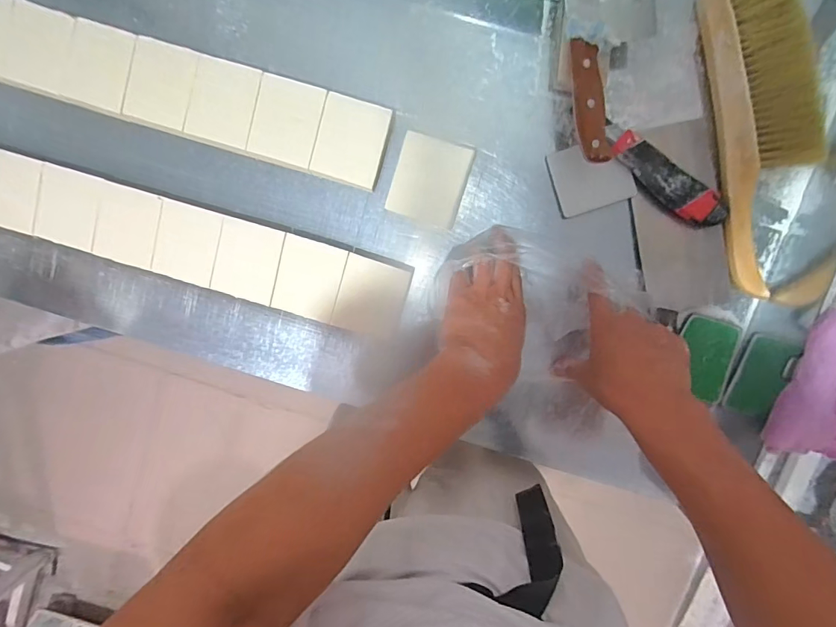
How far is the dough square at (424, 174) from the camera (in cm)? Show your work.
Endpoints: (444, 140), (419, 224)
True span: about 10.0 cm
Apparent span = sqrt((444 - 419)^2 + (224 - 140)^2) = 88 px
Focal length: about 450 px
Distance from the camera = focal length * true span / apparent span = 450 * 10.0 / 88 = 51.1 cm
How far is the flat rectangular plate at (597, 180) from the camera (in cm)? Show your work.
Endpoints: (555, 197), (630, 172)
True span: about 9.0 cm
Apparent span = sqrt((630 - 555)^2 + (197 - 172)^2) = 79 px
Distance from the camera = focal length * true span / apparent span = 450 * 9.0 / 79 = 51.3 cm
